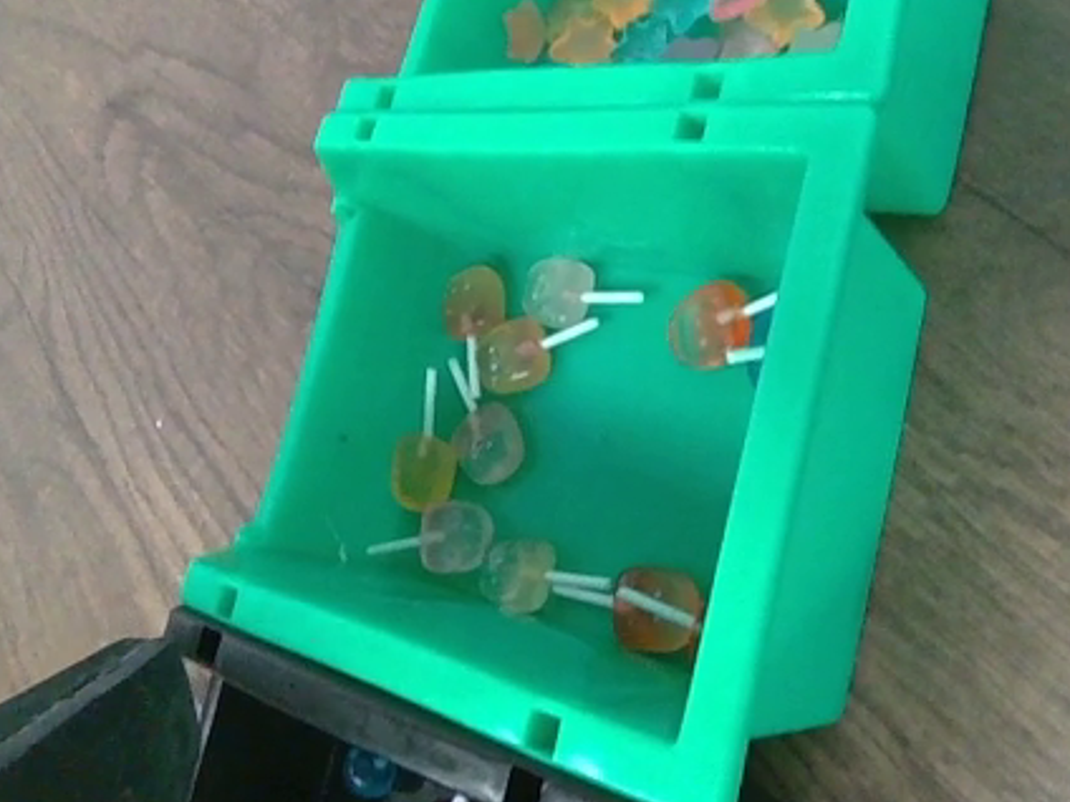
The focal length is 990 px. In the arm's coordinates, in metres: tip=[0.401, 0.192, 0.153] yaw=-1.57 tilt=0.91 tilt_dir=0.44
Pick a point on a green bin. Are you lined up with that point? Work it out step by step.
Green bin: pixel (473, 190)
Where the gripper would land if lowered straight down: (953, 705)
Gap right in the picture ≈ -0.089 m
Gap up in the picture ≈ 0.117 m
Picture right, in the arm's axes = (cos(yaw), sin(yaw)) = (cos(-1.57), sin(-1.57)) = (0.001, -1.000)
Picture up, in the arm's axes = (-sin(yaw), cos(yaw)) = (1.000, 0.001)
Move = gap right * picture right + gap up * picture up = -0.089 * (0.001, -1.000) + 0.117 * (1.000, 0.001) = (0.117, 0.089) m
New position = tip + move = (0.401, 0.192) + (0.117, 0.089) = (0.518, 0.281) m
Length of the move = sqrt(0.117^2 + 0.089^2) = 0.147 m
Lined up (within 0.02 m)? 0.147 >= 0.02, so no
